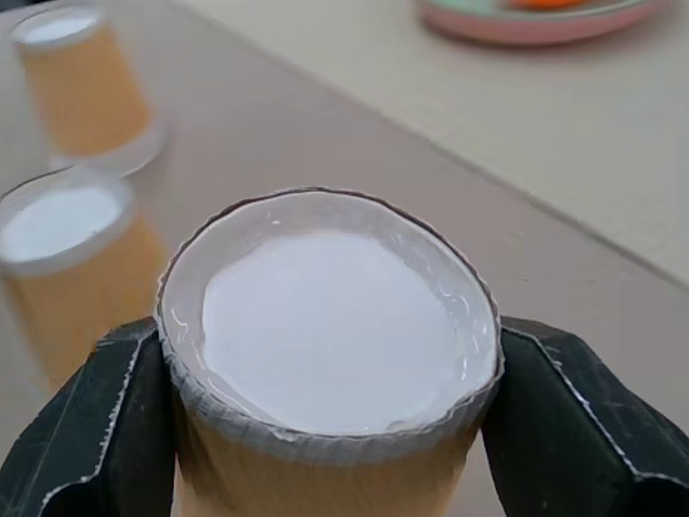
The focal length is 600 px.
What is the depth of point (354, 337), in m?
0.091
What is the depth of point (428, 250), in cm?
10.5
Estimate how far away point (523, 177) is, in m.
0.324
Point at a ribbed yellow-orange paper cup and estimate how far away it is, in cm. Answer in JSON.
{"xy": [302, 456], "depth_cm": 7.7}
